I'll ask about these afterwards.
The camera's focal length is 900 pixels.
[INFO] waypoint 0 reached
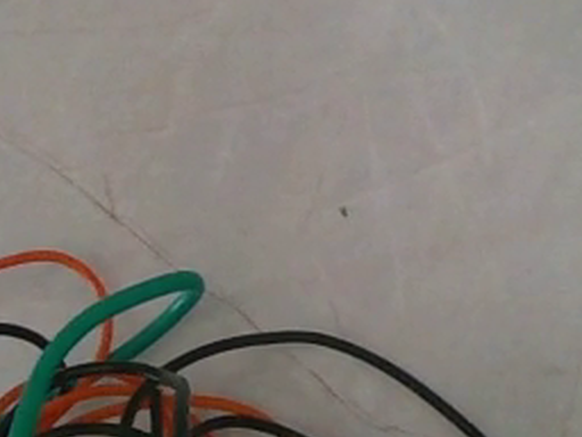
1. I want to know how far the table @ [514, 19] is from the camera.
14.6 centimeters
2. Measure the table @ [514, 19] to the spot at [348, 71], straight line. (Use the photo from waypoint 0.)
2.8 centimeters
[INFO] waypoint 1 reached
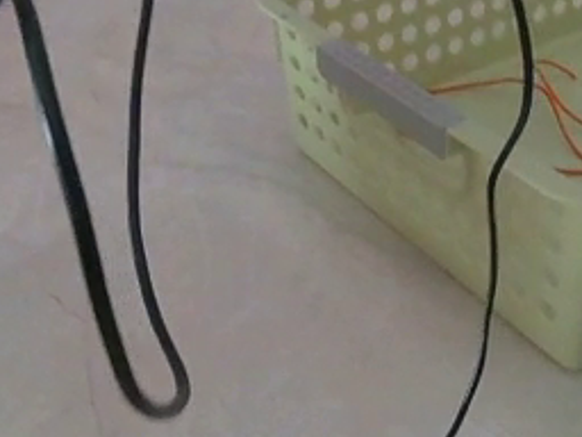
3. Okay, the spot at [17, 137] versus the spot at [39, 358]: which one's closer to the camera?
The spot at [39, 358]
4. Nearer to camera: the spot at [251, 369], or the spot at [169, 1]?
The spot at [251, 369]
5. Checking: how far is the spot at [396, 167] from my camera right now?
35.8 centimeters
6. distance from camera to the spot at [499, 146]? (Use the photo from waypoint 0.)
14.2 centimeters
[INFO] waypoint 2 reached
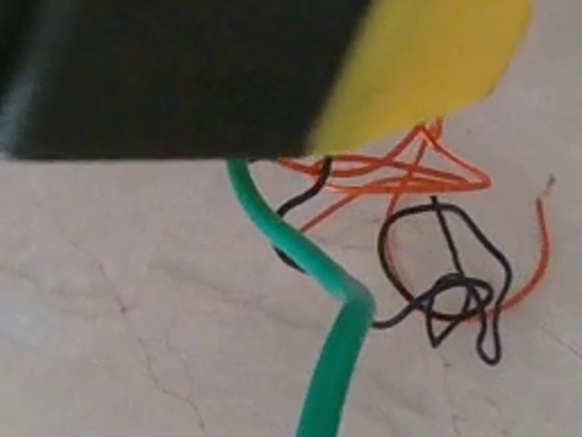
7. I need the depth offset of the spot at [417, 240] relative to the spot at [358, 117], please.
16.5 centimeters
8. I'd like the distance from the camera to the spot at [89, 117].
9.4 centimeters
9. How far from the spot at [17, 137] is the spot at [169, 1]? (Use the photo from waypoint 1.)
17.8 centimeters
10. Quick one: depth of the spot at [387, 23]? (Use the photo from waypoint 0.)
15.1 centimeters
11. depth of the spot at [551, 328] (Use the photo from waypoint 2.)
24.3 centimeters
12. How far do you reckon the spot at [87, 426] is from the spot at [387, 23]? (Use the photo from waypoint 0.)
8.2 centimeters
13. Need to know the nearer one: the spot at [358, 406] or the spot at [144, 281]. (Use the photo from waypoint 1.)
The spot at [358, 406]
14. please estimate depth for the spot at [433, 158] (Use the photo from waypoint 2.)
27.4 centimeters
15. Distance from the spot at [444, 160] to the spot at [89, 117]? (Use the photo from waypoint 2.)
19.1 centimeters
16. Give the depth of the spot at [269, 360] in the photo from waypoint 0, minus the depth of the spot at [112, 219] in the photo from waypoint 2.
-16.5 centimeters
